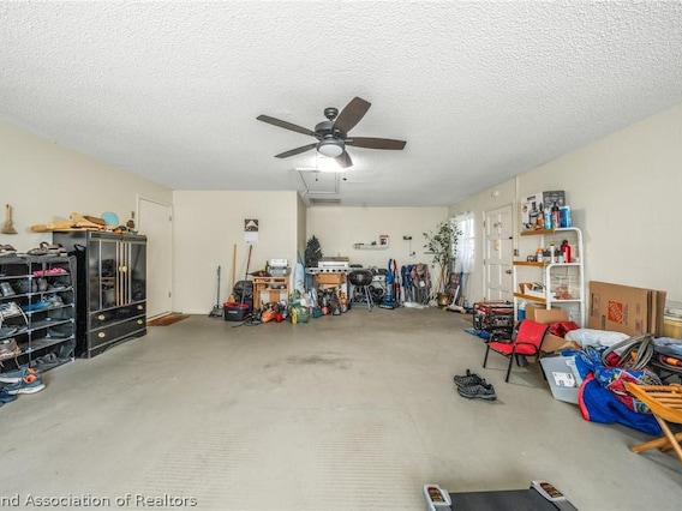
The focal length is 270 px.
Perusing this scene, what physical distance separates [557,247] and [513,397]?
2264mm

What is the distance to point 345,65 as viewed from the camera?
1873 mm

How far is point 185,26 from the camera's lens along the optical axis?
4.98 feet

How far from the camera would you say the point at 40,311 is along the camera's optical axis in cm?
272

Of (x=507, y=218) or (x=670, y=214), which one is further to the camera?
(x=507, y=218)

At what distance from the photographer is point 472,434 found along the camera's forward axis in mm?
1975

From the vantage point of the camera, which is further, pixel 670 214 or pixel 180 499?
pixel 670 214

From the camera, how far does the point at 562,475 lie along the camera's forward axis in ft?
5.41

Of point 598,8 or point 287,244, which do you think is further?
point 287,244

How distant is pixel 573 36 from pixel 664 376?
271cm

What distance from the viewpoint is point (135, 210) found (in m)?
4.42

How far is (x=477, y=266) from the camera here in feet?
20.0

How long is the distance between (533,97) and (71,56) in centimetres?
349

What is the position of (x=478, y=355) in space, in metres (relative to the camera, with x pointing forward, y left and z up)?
(3.49, -1.69, -1.25)

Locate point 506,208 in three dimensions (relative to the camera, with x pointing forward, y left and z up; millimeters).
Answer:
(5077, -2942, 856)

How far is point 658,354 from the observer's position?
2146 millimetres

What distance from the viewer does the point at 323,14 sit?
1.48 m

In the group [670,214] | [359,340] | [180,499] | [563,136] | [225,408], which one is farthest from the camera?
[359,340]

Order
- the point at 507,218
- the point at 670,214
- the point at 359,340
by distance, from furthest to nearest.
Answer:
the point at 507,218, the point at 359,340, the point at 670,214

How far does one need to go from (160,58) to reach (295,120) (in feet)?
3.85

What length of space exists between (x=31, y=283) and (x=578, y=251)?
20.5ft

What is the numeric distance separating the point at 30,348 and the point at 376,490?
3596 millimetres

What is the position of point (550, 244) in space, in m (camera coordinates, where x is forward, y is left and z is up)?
(3.99, -2.91, 0.16)
